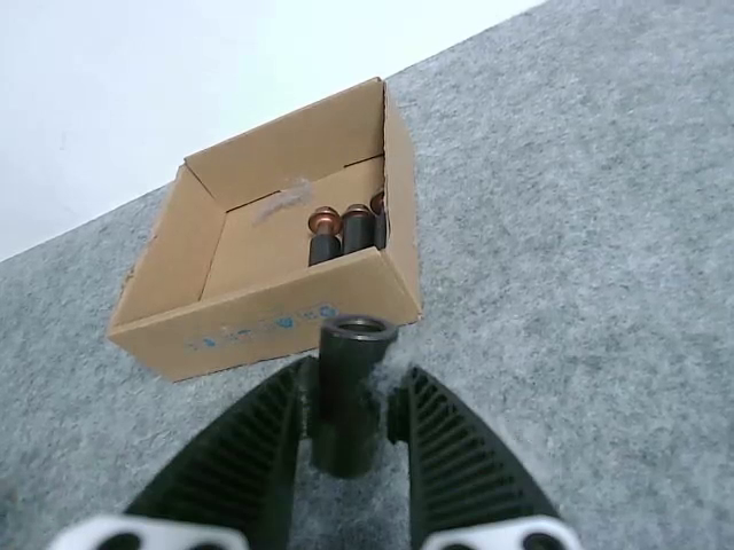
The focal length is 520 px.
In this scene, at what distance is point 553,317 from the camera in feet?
0.680

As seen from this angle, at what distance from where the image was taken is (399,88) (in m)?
0.394

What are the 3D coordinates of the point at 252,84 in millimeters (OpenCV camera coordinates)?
(-103, -155, 419)

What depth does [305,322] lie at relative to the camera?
238mm

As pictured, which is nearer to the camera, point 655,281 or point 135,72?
point 655,281

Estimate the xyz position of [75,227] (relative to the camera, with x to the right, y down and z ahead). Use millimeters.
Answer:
(-293, -46, 499)

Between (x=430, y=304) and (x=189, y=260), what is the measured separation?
162 mm

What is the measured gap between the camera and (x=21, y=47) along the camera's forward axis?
0.378 meters

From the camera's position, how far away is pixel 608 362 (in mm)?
186

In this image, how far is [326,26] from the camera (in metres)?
0.395

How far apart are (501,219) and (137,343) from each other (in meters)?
0.190

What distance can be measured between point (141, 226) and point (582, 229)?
1.183 feet

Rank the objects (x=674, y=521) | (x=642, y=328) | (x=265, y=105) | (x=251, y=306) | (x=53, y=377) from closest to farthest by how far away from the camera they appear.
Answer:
(x=674, y=521) → (x=642, y=328) → (x=251, y=306) → (x=53, y=377) → (x=265, y=105)

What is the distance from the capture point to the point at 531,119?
29.5 centimetres

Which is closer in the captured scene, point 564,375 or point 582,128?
point 564,375

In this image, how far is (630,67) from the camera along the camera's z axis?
0.942ft

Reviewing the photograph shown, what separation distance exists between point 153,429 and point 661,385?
238 mm
